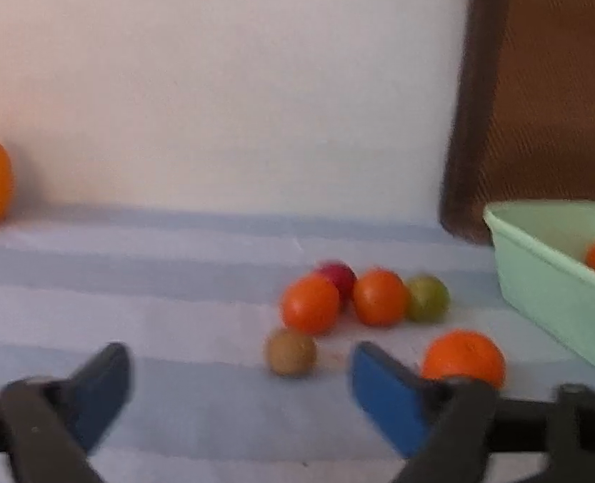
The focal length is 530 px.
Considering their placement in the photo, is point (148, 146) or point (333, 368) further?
point (148, 146)

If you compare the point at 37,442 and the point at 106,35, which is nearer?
the point at 37,442

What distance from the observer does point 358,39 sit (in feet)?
1.410

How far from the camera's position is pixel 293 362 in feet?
0.748

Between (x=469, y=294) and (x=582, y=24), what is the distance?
0.303 meters

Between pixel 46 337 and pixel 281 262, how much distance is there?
0.170 m

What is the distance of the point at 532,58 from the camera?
1.427ft

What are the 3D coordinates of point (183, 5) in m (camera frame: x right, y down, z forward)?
(-0.090, -0.193, 0.396)

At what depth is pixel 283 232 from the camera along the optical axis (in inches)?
16.67

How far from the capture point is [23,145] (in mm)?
416

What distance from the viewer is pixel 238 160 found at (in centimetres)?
45.6

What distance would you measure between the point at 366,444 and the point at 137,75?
346 mm

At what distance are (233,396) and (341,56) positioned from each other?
1.042ft

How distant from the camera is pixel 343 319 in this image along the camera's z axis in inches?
11.30

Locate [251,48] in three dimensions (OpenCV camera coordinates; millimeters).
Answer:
(-36, -160, 419)

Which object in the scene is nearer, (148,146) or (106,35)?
(106,35)

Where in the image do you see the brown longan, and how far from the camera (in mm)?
(291, 351), 229 mm

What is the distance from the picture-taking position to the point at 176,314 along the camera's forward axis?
27.6 cm
